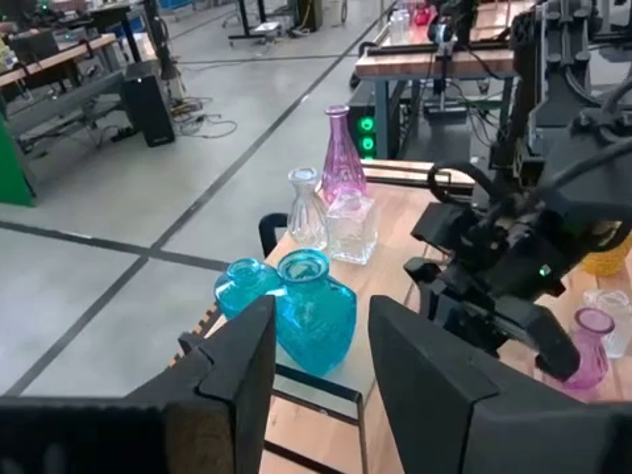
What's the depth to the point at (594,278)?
The depth is 68.8 centimeters.
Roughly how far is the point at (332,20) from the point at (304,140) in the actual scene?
I'd say 386.2 centimeters.
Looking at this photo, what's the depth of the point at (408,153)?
259.8 centimeters or so.
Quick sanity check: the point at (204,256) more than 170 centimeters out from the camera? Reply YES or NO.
YES.
